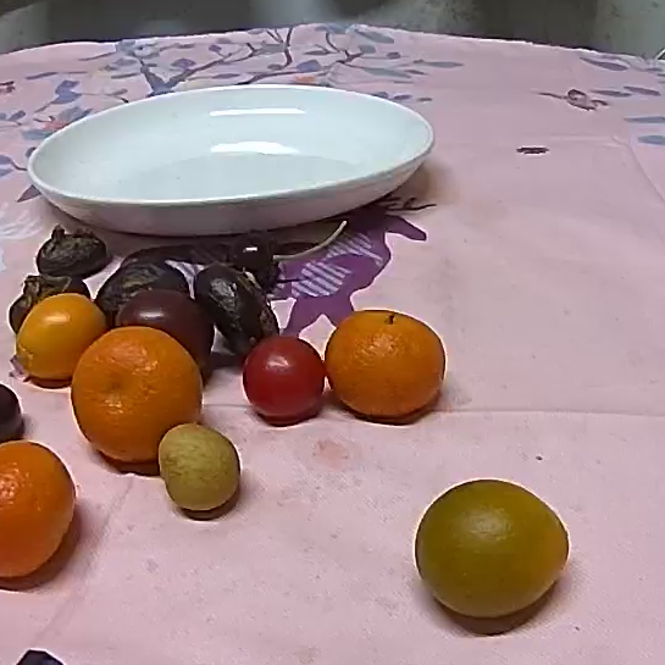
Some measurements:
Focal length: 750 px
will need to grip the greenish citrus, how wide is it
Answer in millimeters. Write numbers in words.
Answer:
Forty millimetres.
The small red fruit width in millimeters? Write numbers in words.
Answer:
Thirty-one millimetres.
